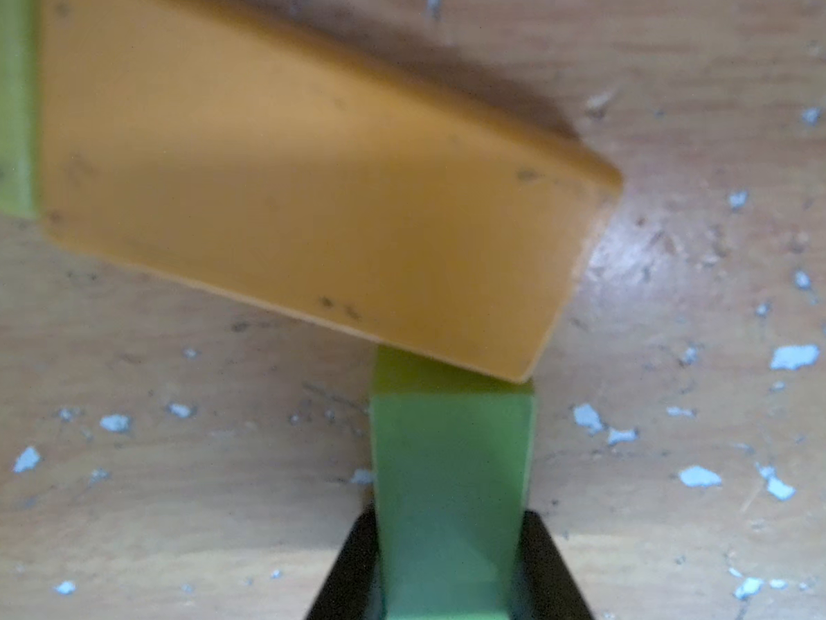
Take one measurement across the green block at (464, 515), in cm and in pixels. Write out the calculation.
Real size ≈ 2.4 cm
Edge pixels: (376, 515), (523, 515)
Size in the image = 523 - 376 = 147 px
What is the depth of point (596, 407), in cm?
8.5
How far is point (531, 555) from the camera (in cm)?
8.0
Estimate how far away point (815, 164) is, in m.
0.066
